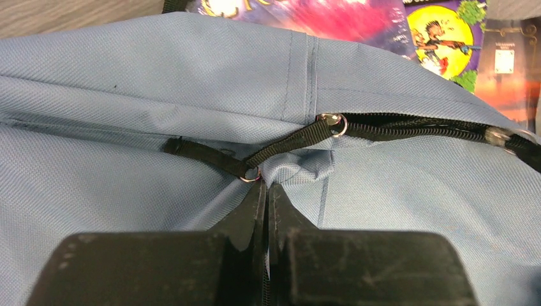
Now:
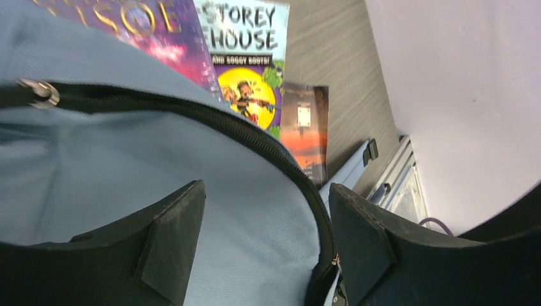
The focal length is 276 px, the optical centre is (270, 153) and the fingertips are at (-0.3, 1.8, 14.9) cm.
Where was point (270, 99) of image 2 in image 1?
[465, 39]
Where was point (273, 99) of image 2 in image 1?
[470, 38]
